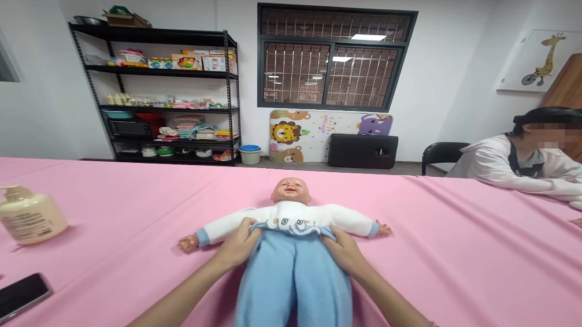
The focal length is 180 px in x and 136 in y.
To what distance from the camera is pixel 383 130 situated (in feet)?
8.218

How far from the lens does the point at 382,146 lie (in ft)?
8.290

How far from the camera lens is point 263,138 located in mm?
2335

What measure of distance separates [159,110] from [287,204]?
245.2 centimetres

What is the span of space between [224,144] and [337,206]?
81.05 inches

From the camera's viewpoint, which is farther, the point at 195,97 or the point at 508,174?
the point at 195,97

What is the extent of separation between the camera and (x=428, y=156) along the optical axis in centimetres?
130.2

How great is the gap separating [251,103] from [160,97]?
1.125 metres

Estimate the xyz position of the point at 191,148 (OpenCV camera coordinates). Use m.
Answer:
(-1.289, -0.268, 2.363)

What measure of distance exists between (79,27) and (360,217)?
9.769 feet

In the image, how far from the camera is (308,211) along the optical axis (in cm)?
48.3

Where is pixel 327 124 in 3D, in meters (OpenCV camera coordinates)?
(0.477, -0.688, 2.362)

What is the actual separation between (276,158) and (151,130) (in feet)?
5.484

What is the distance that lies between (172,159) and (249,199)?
2.438 metres

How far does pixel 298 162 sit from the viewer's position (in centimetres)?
250.8

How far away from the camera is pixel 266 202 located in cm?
60.0

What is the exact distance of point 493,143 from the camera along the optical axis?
983 millimetres

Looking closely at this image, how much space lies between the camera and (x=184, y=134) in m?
2.287

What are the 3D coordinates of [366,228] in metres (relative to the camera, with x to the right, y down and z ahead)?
(0.185, 0.207, 0.490)
